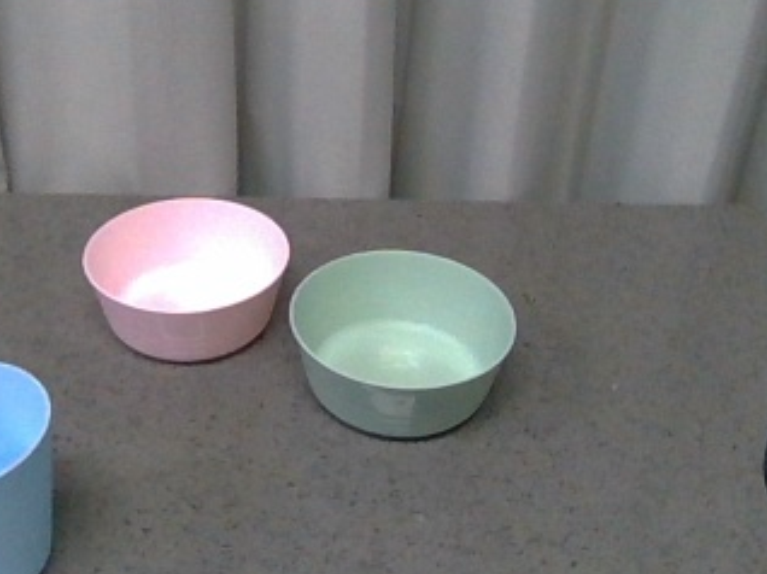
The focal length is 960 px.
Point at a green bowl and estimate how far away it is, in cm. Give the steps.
Pixel: (404, 334)
Edge pixels: (300, 344), (512, 344)
Span in the image = 512 - 300 = 212 px
Actual span: about 11.4 cm
Depth = focal length * actual span / span in the image = 960 * 11.4 / 212 = 51.6 cm
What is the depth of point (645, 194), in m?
0.738
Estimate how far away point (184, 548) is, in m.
0.437
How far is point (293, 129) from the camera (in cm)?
70.8
